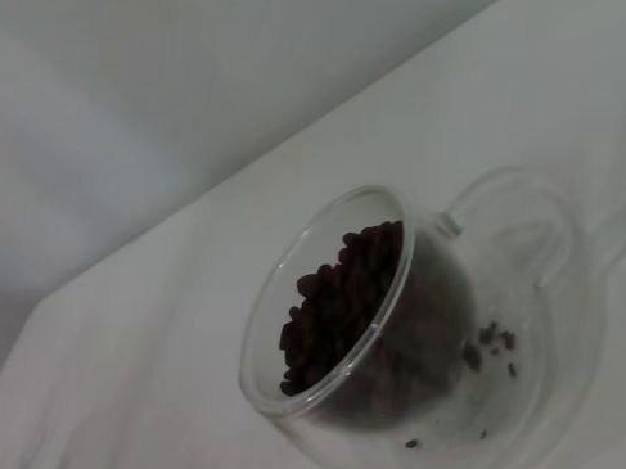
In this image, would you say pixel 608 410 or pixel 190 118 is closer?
pixel 608 410

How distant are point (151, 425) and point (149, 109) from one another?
0.816 ft

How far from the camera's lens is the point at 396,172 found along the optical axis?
1.346ft

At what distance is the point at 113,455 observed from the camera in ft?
1.642

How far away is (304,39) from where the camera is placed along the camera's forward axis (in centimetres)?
52.4

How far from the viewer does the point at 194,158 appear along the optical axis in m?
0.639

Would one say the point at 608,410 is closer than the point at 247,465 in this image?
Yes

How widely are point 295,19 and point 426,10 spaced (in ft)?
0.285

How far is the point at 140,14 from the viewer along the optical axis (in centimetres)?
53.3

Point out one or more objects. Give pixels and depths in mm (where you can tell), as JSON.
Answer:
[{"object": "coffee beans", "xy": [342, 303], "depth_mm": 259}, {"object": "glass", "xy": [298, 393]}]

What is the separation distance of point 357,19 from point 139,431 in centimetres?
29.5

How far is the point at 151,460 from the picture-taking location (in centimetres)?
45.3

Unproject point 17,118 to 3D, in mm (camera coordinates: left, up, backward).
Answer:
(240, 94, -642)

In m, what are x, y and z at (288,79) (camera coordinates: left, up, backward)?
(0.017, 0.111, -0.553)

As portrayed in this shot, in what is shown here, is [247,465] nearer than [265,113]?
Yes

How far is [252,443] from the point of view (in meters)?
0.373

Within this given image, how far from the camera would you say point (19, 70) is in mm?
597

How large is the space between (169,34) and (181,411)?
0.258 m
